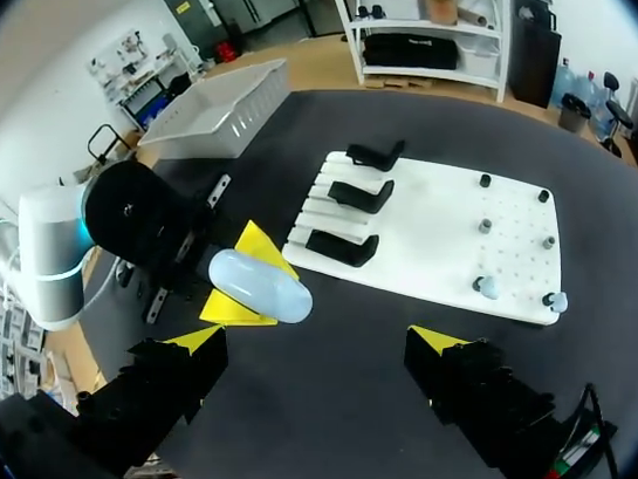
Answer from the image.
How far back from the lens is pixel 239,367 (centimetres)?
21.9 centimetres
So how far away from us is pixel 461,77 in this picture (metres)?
1.319 metres
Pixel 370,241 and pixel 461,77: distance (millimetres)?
1933 millimetres
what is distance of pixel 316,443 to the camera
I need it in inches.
6.5 inches
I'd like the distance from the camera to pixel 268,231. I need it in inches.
11.3 inches
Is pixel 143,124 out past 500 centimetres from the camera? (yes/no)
no
